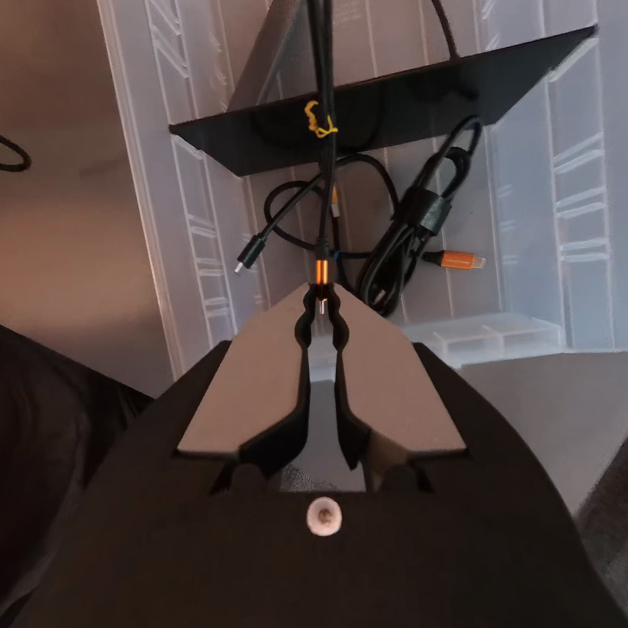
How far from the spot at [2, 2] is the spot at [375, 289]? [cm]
I'd say 36.8 cm.
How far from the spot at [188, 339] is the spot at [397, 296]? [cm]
I'd say 13.3 cm.
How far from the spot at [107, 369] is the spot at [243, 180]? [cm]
I'd say 20.0 cm.
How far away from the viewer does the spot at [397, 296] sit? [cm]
Somewhere near 20.1 cm.
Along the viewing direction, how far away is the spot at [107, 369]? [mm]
The spot at [107, 369] sits about 264 mm away.
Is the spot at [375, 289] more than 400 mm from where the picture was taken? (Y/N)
N
